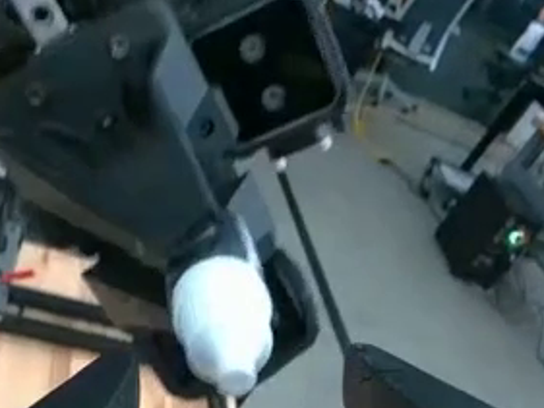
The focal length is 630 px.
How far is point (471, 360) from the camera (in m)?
2.977
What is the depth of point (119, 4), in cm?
17.2
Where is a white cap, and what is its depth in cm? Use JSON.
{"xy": [219, 300], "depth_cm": 10.7}
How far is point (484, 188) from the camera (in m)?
3.672
